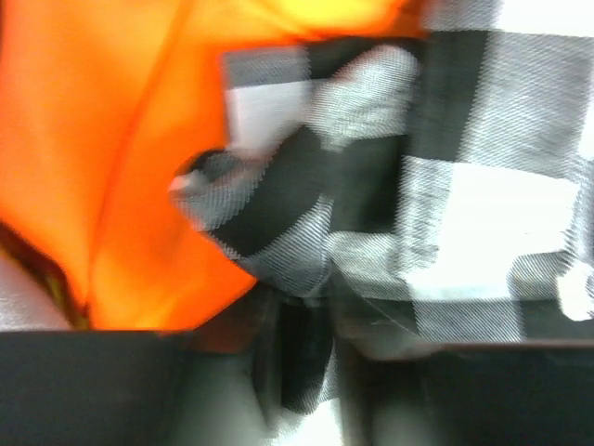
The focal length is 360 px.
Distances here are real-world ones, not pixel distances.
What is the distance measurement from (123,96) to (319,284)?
0.088 metres

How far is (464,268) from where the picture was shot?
4.78 inches

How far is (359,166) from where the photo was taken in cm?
11.9

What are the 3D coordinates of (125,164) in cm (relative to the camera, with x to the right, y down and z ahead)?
(-5.9, -2.0, 12.0)

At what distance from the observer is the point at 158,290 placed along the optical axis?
131mm

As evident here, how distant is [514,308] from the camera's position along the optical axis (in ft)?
0.413

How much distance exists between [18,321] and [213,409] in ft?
0.294

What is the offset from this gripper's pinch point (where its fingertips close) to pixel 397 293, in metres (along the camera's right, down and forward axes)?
(0.032, 0.005, -0.025)

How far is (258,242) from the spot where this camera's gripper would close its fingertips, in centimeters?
4.8

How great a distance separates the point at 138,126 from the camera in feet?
0.385

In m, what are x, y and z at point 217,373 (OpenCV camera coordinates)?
(-0.011, 0.019, 0.047)

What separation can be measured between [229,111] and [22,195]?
0.072 meters

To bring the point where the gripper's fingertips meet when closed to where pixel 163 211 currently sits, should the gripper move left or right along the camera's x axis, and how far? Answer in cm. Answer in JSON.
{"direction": "left", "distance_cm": 4.8}

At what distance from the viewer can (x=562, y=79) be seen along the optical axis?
0.320 ft

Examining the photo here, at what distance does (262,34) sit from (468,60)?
0.061 metres

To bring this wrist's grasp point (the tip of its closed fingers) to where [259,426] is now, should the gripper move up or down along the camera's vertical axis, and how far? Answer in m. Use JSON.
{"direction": "down", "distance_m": 0.024}

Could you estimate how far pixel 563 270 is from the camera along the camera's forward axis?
4.85 inches

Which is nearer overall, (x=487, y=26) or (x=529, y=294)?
(x=487, y=26)

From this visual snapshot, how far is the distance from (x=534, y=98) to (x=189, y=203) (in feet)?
0.329

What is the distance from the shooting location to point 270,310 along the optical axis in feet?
0.319

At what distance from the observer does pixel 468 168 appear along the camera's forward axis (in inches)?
4.40

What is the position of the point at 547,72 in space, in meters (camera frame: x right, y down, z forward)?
(0.067, -0.041, 0.097)
